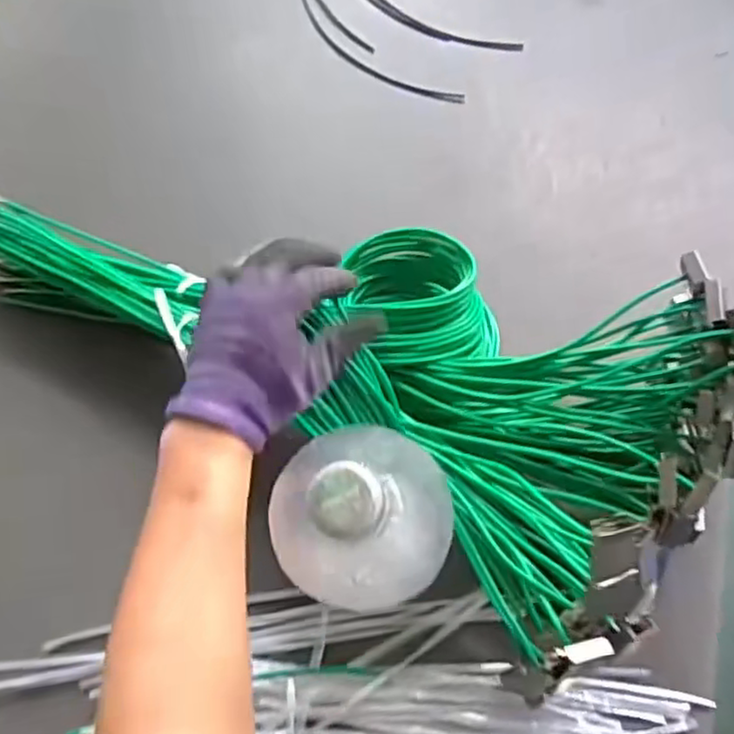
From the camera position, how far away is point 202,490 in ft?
1.257

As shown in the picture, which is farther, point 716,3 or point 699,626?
point 716,3

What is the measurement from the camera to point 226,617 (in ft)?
1.201

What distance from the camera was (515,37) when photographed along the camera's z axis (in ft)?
2.795

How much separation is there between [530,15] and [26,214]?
64.0 cm

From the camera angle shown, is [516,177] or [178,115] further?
[178,115]

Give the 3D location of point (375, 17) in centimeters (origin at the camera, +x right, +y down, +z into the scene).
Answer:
(1.3, -43.8, 87.1)

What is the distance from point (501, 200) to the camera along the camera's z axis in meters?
0.770

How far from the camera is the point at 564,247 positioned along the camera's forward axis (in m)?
0.749

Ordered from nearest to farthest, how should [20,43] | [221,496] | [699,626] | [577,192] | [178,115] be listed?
[221,496] < [699,626] < [577,192] < [20,43] < [178,115]

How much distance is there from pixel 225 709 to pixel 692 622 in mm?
393

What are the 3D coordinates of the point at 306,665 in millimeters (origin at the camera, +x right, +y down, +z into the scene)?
(-48, 240, 544)

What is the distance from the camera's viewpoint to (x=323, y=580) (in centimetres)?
35.9

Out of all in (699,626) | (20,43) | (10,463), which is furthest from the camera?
(20,43)

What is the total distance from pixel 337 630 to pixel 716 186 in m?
0.592

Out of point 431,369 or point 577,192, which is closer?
point 431,369

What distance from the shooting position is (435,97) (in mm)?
813

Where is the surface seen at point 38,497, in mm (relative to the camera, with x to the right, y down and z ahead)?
(-389, 157, 847)

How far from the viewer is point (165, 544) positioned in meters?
0.370

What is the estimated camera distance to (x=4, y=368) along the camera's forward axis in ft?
2.750

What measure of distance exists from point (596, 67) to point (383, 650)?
0.715 metres

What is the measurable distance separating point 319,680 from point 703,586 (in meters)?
0.330

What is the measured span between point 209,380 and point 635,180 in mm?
557
